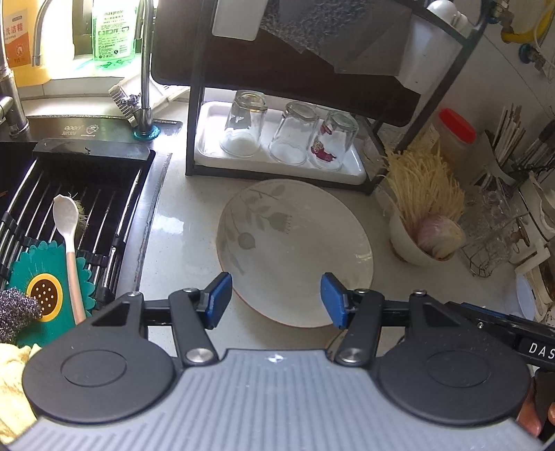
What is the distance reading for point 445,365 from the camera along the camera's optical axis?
0.05 m

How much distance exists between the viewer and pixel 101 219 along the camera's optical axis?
333 mm

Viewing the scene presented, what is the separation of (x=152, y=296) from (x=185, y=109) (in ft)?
1.07

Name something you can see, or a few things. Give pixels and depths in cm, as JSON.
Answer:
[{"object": "dish rack", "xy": [280, 171], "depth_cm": 35.6}, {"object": "spoon", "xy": [68, 243], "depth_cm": 27.4}, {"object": "sink", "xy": [116, 196], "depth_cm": 34.8}]

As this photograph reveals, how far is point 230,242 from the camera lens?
274 millimetres

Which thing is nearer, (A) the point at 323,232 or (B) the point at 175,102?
(A) the point at 323,232

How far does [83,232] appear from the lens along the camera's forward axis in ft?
1.01

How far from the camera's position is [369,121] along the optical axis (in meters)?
0.41

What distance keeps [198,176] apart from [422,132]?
451 millimetres

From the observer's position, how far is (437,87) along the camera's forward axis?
25.2 cm

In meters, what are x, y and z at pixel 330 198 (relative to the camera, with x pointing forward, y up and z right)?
(0.327, 0.024, 0.068)

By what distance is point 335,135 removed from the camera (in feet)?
1.20

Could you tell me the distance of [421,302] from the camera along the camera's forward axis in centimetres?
8.6

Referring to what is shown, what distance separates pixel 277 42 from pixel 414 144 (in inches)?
9.09

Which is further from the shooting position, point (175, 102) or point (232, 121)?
point (175, 102)

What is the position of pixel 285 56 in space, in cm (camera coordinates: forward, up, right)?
(28.1, 20.3, 1.1)

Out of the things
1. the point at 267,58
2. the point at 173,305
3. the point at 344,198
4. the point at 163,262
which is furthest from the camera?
the point at 344,198

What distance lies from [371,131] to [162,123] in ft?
1.13
